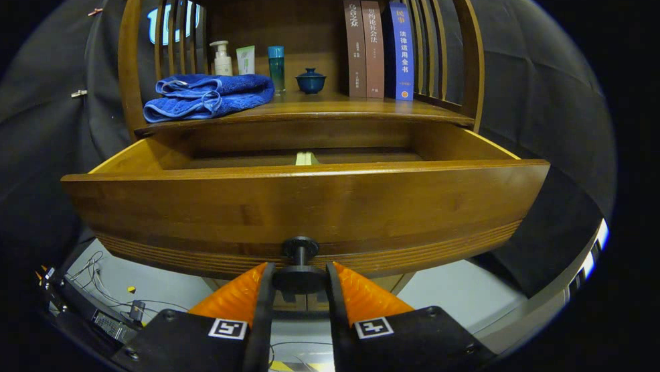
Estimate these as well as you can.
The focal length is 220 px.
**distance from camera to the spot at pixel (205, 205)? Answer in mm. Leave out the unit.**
130

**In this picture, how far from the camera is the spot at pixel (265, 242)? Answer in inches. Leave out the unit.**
5.9

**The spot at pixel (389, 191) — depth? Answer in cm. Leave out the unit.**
14.1

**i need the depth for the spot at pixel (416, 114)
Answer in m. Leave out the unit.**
0.266

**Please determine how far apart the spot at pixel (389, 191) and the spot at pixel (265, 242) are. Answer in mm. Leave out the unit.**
97

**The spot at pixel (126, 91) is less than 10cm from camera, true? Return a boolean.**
False

